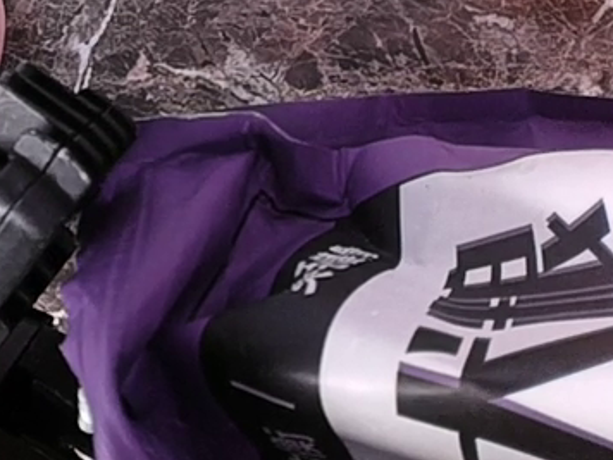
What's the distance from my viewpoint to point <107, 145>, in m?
0.09 m
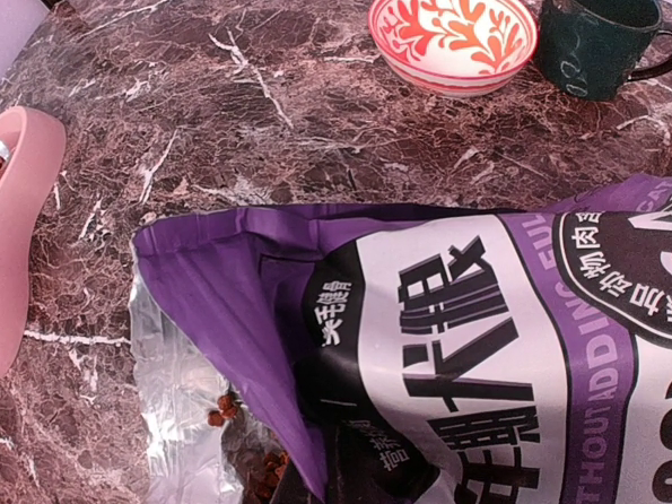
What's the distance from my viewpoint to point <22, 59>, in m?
0.44 m
